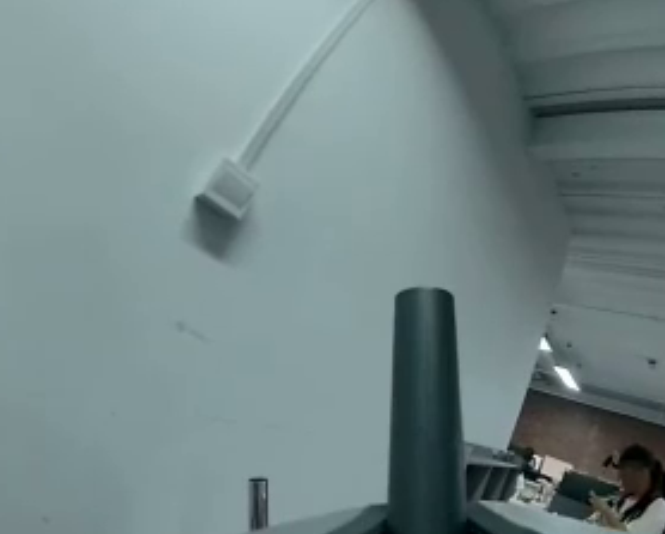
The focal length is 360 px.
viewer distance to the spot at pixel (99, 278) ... 23.8 in
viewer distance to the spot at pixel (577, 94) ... 55.7 in
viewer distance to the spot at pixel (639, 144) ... 48.6 in
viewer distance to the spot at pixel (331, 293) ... 36.4 in
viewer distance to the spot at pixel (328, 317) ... 36.3 in
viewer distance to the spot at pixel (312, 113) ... 33.9 in
